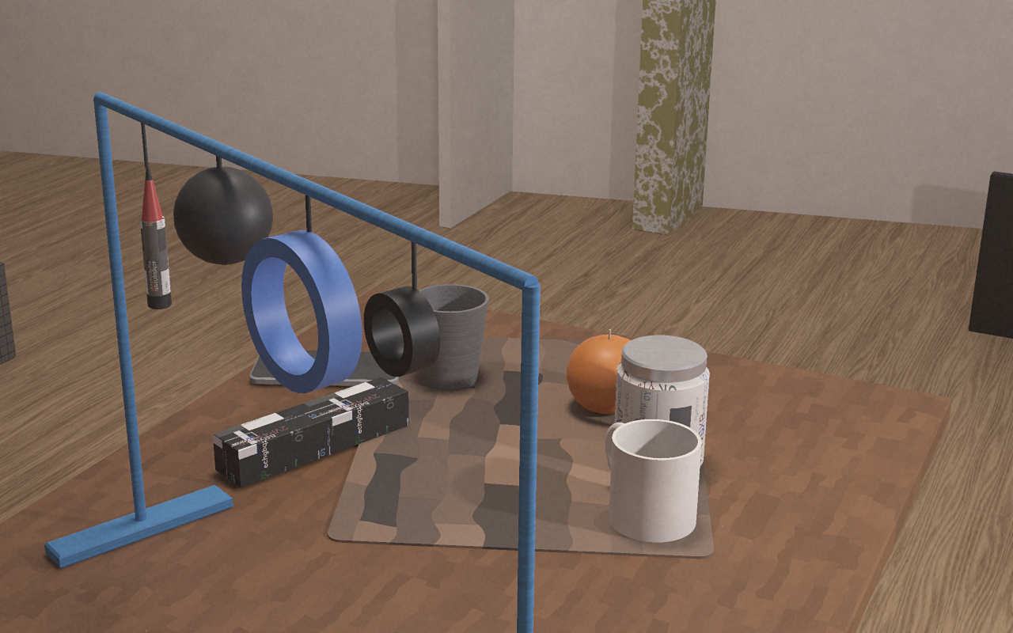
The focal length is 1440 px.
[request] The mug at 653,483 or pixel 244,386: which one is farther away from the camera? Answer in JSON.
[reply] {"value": "pixel 244,386"}
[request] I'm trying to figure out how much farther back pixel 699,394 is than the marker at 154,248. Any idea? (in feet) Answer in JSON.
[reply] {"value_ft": 0.7}
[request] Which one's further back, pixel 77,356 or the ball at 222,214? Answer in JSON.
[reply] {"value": "pixel 77,356"}
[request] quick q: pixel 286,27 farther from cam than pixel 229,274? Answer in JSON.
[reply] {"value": true}
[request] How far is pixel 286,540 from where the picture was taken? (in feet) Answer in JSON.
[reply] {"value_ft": 4.0}
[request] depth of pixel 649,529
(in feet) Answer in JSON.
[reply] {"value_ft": 4.0}
